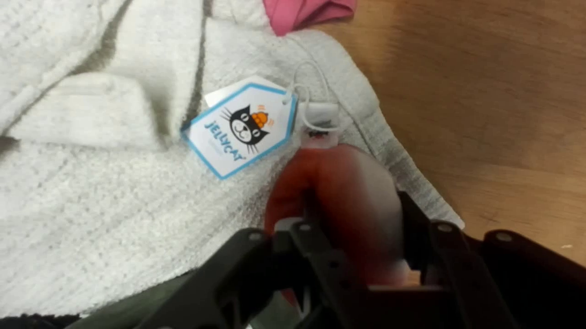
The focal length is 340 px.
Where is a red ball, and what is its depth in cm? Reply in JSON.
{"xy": [345, 191], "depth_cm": 14.2}
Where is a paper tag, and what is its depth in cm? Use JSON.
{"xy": [240, 133], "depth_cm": 15.6}
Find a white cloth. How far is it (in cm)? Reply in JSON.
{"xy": [138, 205], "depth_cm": 15.6}
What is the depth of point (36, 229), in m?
0.148
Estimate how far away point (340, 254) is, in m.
0.102
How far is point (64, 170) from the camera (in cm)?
14.8
